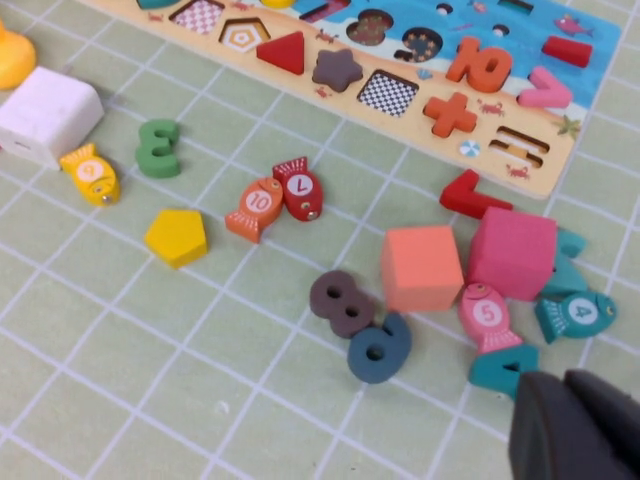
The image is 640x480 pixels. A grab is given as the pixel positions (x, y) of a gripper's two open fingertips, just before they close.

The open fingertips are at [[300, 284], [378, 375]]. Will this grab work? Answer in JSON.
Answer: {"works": false, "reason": "finger_hits_object"}

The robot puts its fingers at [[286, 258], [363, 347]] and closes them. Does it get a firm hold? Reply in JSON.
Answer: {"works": false, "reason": "finger_hits_object"}

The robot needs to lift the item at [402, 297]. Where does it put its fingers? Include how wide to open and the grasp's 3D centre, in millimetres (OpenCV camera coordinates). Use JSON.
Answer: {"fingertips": [[300, 291], [464, 301]], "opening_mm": 89, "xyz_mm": [38, 27, 327]}

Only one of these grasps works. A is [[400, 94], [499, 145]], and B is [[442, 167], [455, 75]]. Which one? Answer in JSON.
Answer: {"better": "A", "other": "blocked"}

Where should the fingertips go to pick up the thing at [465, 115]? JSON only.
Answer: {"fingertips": [[410, 129], [483, 109]]}

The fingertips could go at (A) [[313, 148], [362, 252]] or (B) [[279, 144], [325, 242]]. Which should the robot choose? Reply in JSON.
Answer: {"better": "B", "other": "slips"}

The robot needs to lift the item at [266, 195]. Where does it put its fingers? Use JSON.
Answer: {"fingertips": [[252, 162], [289, 238]]}

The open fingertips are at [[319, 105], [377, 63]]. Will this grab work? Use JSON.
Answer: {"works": true}

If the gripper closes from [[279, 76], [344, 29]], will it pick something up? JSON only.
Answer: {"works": false, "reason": "slips"}

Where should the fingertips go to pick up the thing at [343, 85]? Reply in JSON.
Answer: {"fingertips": [[308, 90], [362, 51]]}

